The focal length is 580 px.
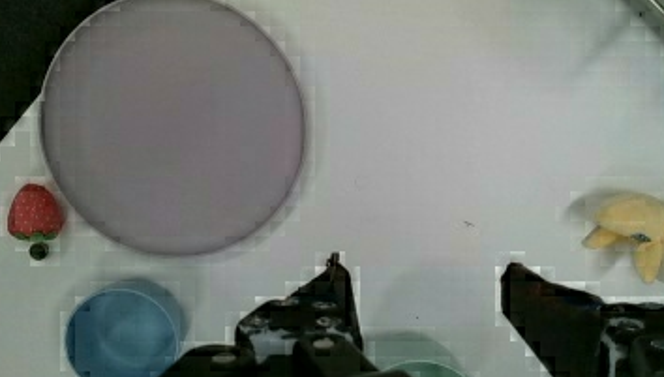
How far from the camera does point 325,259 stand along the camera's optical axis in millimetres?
501

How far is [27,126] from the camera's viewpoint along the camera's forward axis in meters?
0.494

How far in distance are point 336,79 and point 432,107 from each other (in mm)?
88

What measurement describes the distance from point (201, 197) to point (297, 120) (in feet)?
0.348

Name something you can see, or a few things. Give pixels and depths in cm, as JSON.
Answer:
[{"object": "table", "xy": [436, 117], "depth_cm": 51.3}, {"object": "pale plate", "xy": [173, 120], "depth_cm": 49.1}, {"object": "blue bowl", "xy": [119, 336], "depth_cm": 49.3}]

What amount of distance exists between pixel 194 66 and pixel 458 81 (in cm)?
23.1

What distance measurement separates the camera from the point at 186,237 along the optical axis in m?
0.489

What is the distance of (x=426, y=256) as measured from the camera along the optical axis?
506mm

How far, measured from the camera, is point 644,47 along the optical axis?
20.64 inches

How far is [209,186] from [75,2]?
870 mm

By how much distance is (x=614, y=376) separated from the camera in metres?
0.120

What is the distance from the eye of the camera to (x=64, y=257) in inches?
19.40

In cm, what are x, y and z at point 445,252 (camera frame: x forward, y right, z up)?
(50.6, 9.9, -5.6)

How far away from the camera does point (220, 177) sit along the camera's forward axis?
494 millimetres

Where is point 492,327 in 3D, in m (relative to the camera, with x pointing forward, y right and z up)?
(0.504, 0.138, -0.120)
